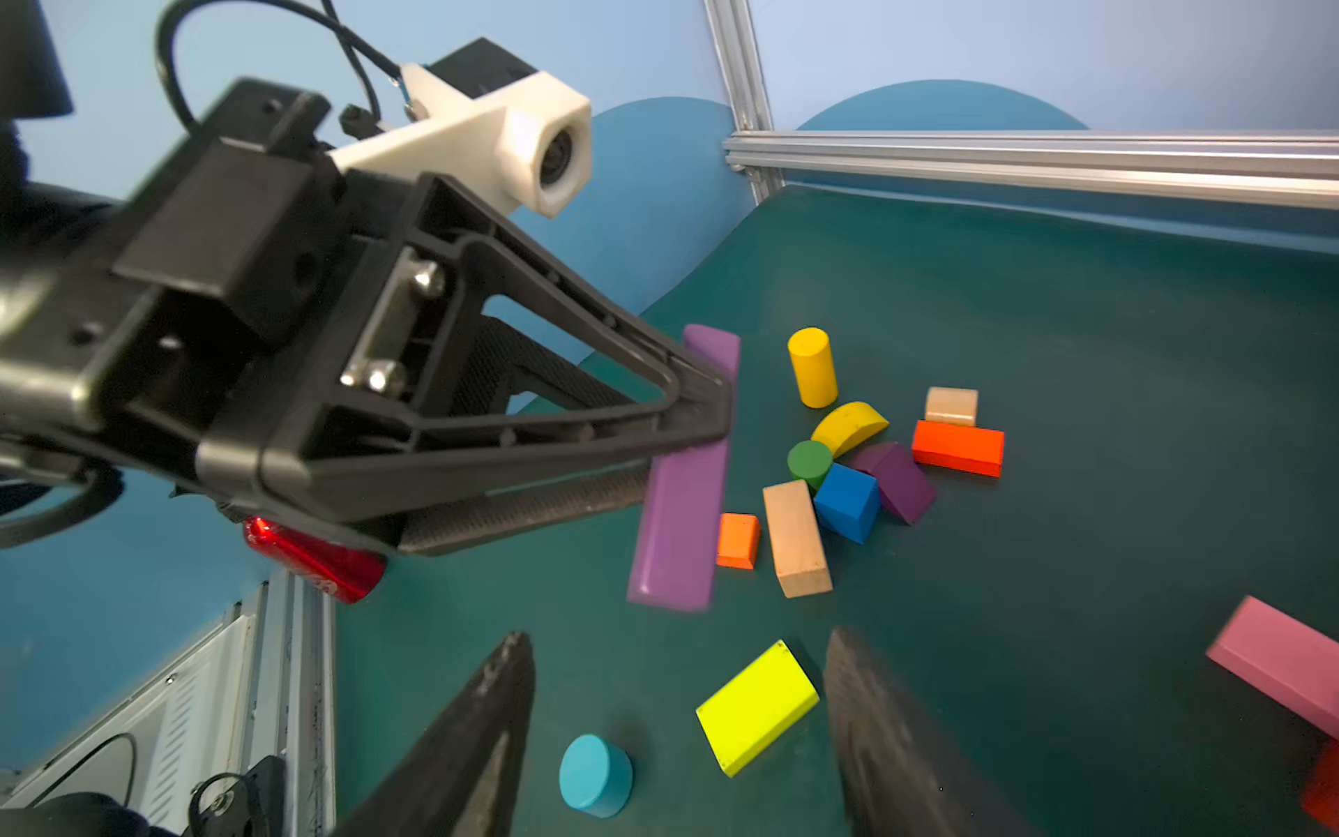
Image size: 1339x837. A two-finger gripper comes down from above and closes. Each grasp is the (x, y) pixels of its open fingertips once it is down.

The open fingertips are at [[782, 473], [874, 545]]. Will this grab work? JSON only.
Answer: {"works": true}

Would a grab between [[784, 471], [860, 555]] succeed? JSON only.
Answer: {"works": true}

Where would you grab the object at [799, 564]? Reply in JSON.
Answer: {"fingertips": [[781, 467], [875, 552]]}

